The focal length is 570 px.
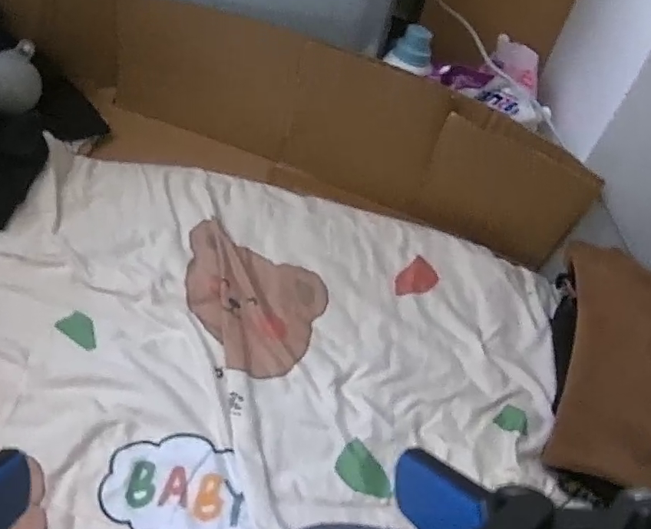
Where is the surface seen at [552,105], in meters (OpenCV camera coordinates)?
(0.395, -0.272, 0.892)

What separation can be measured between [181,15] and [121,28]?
0.355 feet

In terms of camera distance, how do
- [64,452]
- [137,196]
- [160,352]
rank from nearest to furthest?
[64,452] → [160,352] → [137,196]

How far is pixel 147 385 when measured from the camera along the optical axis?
586mm

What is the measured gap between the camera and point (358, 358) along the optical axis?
2.240 ft

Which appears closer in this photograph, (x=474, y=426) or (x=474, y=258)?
(x=474, y=426)

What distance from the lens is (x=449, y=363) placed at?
2.337 ft

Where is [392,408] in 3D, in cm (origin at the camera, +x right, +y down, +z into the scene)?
(8.2, 16.6, 65.4)

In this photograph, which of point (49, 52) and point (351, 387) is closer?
point (351, 387)

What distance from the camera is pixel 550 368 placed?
2.400ft

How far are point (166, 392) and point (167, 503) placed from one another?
0.126 m

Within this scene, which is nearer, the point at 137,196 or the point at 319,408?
the point at 319,408

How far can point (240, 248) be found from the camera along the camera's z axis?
739 mm

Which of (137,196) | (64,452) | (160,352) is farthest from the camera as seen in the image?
(137,196)

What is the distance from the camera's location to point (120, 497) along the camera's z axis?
50.0 cm

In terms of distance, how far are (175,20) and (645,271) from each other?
2.538 feet

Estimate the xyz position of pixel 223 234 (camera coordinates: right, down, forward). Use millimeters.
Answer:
(-135, -40, 744)

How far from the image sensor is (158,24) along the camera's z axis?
2.524 ft

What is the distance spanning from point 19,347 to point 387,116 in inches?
22.21

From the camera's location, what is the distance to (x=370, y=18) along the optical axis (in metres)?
0.756

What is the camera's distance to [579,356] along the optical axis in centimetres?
63.9

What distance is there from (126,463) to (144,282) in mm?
229

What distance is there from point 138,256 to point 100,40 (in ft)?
1.252
